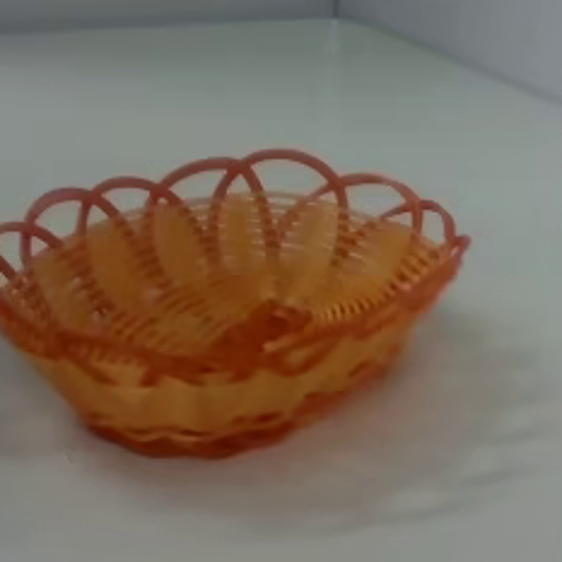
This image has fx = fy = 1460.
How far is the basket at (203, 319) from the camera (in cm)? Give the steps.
Actual size ~ 13.3 cm
Opposite edges: (21, 349), (462, 256)
Apparent size = sqrt((462 - 21)**2 + (349 - 256)**2) = 451 px
Distance = focal length * actual size / apparent size = 1460 * 13.3 / 451 = 43.1 cm
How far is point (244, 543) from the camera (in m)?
0.374
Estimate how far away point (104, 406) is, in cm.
39.9
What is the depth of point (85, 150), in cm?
67.7
